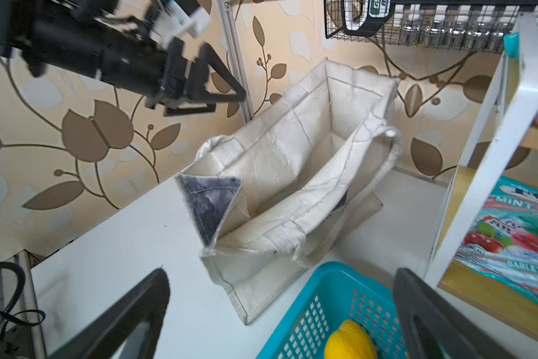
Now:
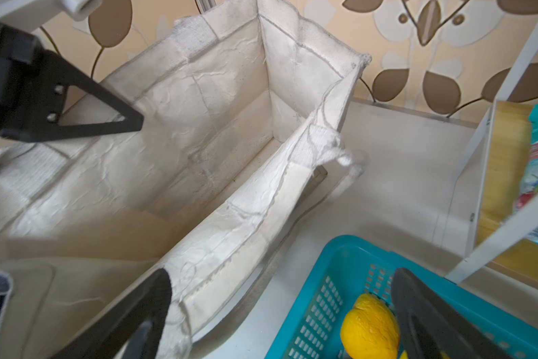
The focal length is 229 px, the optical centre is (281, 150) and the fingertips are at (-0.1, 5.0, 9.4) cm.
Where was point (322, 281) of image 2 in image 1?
[311, 298]
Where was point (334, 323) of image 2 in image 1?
[319, 347]
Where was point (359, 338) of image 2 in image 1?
[339, 354]
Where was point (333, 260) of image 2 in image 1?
[322, 282]
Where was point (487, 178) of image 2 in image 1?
[445, 221]
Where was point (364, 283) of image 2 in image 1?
[348, 309]
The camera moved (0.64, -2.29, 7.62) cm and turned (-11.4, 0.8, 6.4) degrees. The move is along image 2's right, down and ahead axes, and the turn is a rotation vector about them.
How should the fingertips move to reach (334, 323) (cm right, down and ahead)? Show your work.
Match in image 1: (319, 347)
Lens distortion: small
With the camera's turn undone = (319, 347) rotated by (11.4, -0.8, -6.4) degrees = (328, 274)
Disparity in y = 274 - 323 = -49 px
Pixels from centre = 274 - 150 = 124 px
Depth = (focal length * move down - pixels from centre * move ahead) / disparity = (229 * (-2.29) - 124 * 7.62) / (-49) = (-524.41 - 944.88) / (-49) = -1469.29 / (-49) = 30.0 cm
Right of the camera ≈ 7.0 cm
Down from the camera ≈ 21.3 cm
From the fingertips = (right, down, depth) - fingertips = (7.0, 21.3, 30.0) - (-0.1, 5.0, 9.4) = (7.1, 16.3, 20.6) cm
Is that point where the fingertips would close? no
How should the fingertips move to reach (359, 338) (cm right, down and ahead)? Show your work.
Match in image 1: (339, 354)
Lens distortion: small
With the camera's turn undone = (339, 354) rotated by (11.4, -0.8, -6.4) degrees = (345, 277)
Disparity in y = 277 - 338 = -61 px
Pixels from centre = 277 - 150 = 127 px
Depth = (focal length * move down - pixels from centre * move ahead) / disparity = (229 * (-2.29) - 127 * 7.62) / (-61) = (-524.41 - 967.74) / (-61) = -1492.15 / (-61) = 24.5 cm
Right of the camera ≈ 8.3 cm
Down from the camera ≈ 18.9 cm
From the fingertips = (right, down, depth) - fingertips = (8.3, 18.9, 24.5) - (-0.1, 5.0, 9.4) = (8.4, 13.9, 15.1) cm
Is that point where the fingertips would close? no
